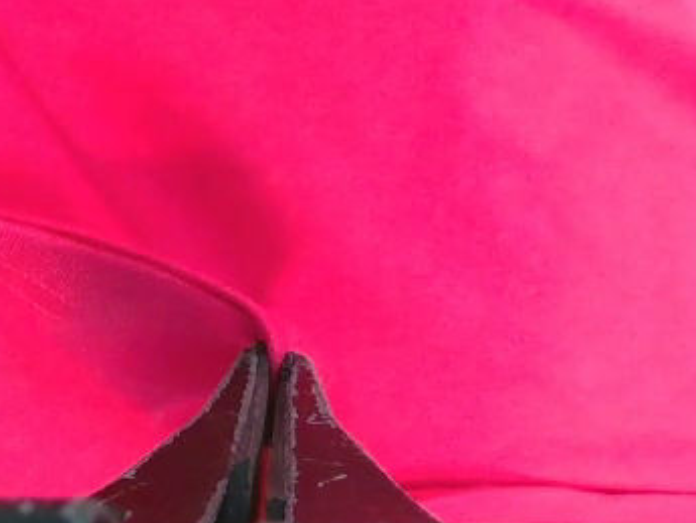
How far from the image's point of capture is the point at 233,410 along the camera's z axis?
0.363ft

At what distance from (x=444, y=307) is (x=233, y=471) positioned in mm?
152

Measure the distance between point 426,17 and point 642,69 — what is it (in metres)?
0.082

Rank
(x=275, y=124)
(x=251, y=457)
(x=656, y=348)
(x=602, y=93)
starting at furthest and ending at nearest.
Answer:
1. (x=656, y=348)
2. (x=602, y=93)
3. (x=275, y=124)
4. (x=251, y=457)

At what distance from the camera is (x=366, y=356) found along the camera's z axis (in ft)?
0.742

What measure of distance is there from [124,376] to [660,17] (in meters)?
0.187

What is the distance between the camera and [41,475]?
7.21 inches

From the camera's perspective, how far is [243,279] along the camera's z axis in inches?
7.89

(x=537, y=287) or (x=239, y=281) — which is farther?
(x=537, y=287)

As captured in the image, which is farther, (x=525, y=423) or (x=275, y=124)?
(x=525, y=423)

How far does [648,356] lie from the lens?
287 millimetres

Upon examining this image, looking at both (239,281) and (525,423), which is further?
(525,423)

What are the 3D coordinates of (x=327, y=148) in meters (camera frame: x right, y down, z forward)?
(-0.005, -0.029, 0.203)

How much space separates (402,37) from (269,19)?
0.037 meters

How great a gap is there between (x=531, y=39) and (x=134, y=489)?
185mm

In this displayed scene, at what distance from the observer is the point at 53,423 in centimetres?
18.2

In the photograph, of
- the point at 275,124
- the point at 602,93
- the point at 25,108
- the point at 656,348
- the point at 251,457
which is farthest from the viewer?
the point at 656,348

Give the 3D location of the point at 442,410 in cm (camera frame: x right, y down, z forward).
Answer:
(2.9, 4.6, 24.4)

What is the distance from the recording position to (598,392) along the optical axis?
27.7 cm

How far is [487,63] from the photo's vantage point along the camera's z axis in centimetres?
22.0

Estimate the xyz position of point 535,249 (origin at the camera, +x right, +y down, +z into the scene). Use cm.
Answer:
(5.8, -0.4, 24.8)

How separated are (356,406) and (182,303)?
6.9cm

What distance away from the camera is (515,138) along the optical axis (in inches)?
9.17
